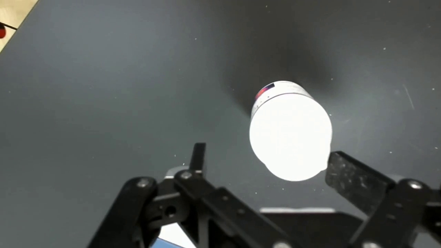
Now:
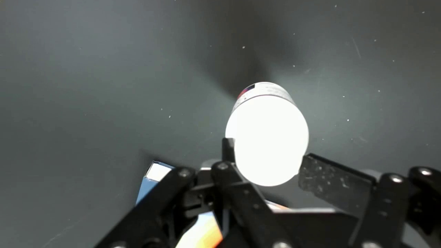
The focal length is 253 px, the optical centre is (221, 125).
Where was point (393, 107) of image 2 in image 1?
out of view
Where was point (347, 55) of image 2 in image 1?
[397, 104]
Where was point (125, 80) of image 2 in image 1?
[139, 122]
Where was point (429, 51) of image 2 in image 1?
out of view
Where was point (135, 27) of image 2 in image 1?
[152, 66]
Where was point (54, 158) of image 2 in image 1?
[60, 199]
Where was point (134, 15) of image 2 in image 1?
[152, 54]
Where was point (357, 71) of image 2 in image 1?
[408, 122]
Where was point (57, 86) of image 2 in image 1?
[67, 125]
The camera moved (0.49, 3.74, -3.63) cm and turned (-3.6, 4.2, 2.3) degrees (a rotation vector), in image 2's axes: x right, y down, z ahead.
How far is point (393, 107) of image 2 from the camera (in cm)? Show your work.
Same point in image 1: out of view, so can't triangulate
Depth by eye ≈ 30.4 cm
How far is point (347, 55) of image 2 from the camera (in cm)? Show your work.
Same point in image 1: (397, 104)
Lens distortion: small
Without the rotation = (397, 104) rotated by (3.6, -4.2, -2.3) degrees = (371, 83)
Parallax in y = 83 − 55 = 28 px
Pixels from centre = 83 − 125 = -42 px
Depth = (focal length × move down − pixels from centre × move ahead) / parallax = (253 × 3.74 − (-42) × (-3.63)) / 28 = (946.22 − 152.46) / 28 = 793.76 / 28 = 28.3 cm
